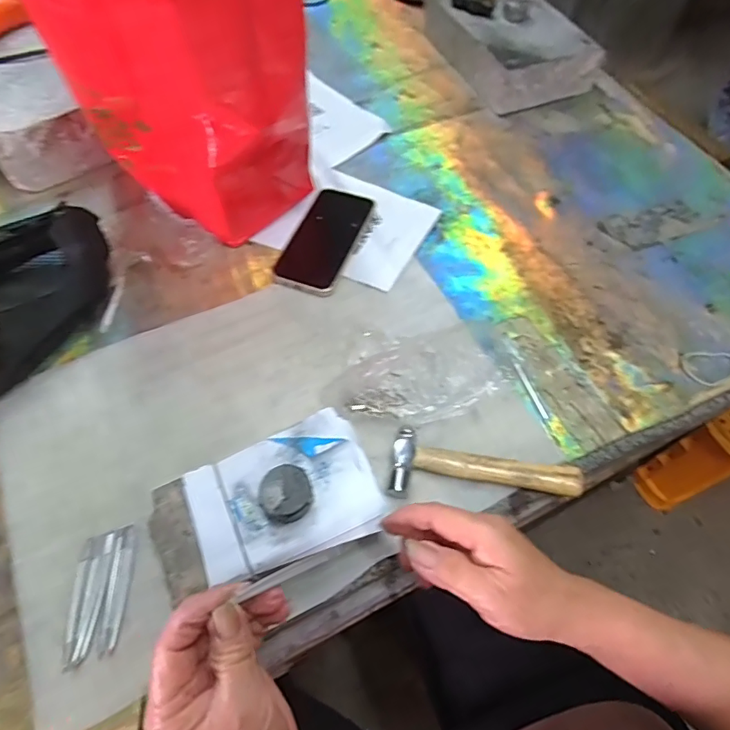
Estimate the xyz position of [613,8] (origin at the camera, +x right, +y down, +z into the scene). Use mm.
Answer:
(657, -945, 1343)

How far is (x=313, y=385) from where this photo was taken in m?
0.481

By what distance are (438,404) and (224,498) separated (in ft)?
0.675

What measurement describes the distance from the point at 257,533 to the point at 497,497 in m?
0.197

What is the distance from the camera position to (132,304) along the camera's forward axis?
527 millimetres

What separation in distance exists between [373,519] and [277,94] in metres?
0.394

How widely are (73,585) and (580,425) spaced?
44.2cm

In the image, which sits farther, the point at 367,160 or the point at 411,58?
the point at 411,58

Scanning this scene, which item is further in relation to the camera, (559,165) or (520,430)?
(559,165)

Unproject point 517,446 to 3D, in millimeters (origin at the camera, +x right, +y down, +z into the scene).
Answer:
(138, 74, 459)

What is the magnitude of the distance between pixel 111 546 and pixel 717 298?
623mm

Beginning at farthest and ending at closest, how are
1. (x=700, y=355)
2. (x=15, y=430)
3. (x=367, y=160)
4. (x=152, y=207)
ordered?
1. (x=367, y=160)
2. (x=152, y=207)
3. (x=700, y=355)
4. (x=15, y=430)

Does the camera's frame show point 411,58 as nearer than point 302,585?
No

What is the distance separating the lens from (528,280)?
54.4 centimetres

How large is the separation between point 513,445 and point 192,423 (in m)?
0.291

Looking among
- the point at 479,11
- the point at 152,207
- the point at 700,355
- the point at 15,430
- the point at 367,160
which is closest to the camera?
the point at 15,430

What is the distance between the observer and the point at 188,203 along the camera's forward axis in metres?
0.546

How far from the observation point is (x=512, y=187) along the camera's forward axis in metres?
0.615

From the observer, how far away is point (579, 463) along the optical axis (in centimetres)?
44.0

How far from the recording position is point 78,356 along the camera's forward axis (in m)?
0.485

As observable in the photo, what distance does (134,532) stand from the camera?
1.349 ft

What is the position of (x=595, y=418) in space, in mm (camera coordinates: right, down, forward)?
(212, 49, 467)

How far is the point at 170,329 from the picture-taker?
505 millimetres
